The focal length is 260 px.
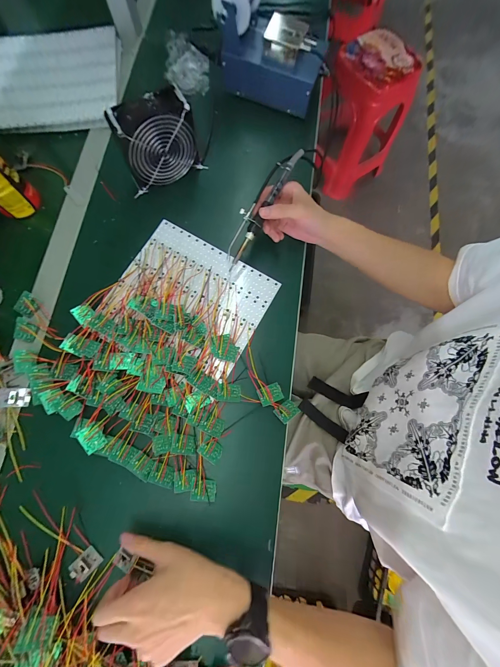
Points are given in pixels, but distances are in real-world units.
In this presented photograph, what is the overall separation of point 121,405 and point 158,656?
10.64 inches

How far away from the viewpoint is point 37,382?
0.377 meters

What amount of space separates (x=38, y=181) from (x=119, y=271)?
23.9 cm

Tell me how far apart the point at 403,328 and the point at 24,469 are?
1.398 metres

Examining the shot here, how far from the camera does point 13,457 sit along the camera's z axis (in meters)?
0.368

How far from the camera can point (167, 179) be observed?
0.460 meters

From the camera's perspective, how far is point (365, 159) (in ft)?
4.546

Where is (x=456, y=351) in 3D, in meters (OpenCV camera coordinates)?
(0.252, 0.023, 0.319)

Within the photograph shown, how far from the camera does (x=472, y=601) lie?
18.0 cm

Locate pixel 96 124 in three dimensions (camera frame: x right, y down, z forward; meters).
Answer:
(-0.291, -0.396, 0.493)

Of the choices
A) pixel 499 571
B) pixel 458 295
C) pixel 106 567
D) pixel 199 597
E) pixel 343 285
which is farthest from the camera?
pixel 343 285

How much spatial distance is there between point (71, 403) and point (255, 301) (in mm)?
318

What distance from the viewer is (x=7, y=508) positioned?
352mm

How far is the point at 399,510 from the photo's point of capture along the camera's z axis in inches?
10.91

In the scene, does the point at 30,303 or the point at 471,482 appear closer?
the point at 471,482

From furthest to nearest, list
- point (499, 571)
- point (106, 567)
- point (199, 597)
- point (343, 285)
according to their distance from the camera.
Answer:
point (343, 285) → point (106, 567) → point (199, 597) → point (499, 571)

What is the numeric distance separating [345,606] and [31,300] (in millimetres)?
1352

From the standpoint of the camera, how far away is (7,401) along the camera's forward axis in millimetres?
370

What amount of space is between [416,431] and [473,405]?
7.8 cm

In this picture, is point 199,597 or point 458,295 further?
point 458,295

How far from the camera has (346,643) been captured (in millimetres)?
278

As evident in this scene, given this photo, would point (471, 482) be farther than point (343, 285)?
No

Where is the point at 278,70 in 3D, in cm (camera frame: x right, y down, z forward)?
(5.1, -47.5, 47.1)
